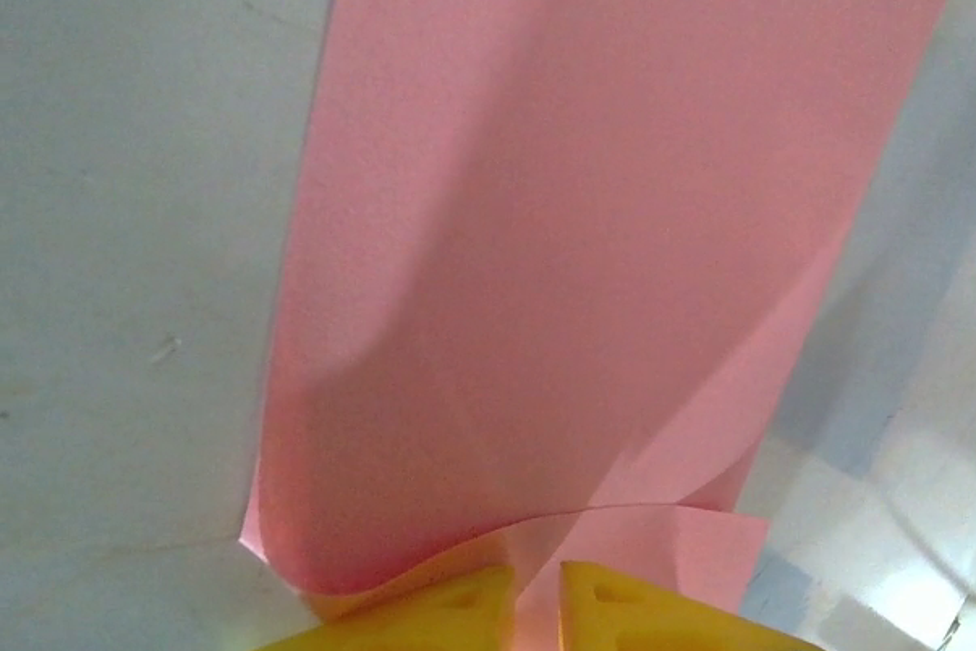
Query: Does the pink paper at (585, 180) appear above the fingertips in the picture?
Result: Yes.
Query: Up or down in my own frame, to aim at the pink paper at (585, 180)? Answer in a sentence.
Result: For pointing at the pink paper at (585, 180), the required shift in the wrist image is up.
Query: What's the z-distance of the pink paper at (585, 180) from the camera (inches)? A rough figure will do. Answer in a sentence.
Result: From the viewpoint of this photo, the pink paper at (585, 180) is 3 inches away.
